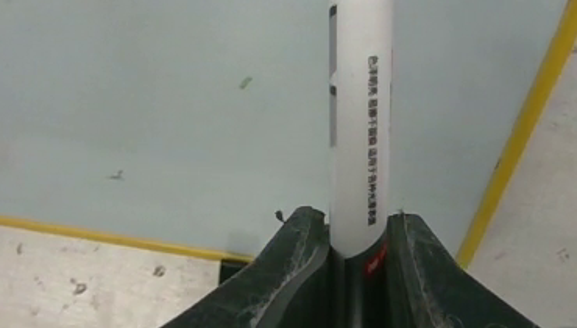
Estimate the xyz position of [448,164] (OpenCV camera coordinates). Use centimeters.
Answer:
(5.5, 0.0, 22.6)

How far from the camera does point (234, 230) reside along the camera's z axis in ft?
0.915

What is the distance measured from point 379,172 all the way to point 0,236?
0.266m

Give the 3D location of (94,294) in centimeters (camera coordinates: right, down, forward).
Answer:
(-8.8, 6.0, 32.7)

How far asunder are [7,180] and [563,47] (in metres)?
0.213

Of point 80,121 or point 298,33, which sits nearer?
point 298,33

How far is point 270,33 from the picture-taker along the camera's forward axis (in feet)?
0.642

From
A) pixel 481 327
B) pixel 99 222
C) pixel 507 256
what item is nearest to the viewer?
pixel 481 327

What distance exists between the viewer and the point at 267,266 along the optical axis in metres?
0.105

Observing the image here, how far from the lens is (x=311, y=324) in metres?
0.098

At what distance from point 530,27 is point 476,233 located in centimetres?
10.2

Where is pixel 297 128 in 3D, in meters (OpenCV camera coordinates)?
(0.004, -0.012, 0.225)

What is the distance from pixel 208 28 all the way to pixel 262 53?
0.017 metres

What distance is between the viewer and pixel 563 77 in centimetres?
31.2

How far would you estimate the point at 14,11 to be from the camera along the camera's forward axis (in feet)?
0.680

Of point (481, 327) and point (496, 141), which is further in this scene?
point (496, 141)

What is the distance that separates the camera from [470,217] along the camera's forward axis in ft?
0.813

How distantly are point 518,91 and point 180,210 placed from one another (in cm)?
14.1

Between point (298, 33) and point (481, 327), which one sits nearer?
point (481, 327)

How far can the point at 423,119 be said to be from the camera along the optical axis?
0.211 meters

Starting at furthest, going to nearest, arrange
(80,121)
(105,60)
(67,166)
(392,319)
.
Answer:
(67,166) > (80,121) > (105,60) > (392,319)

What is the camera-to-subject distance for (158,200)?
0.888 feet

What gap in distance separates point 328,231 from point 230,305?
0.036 metres
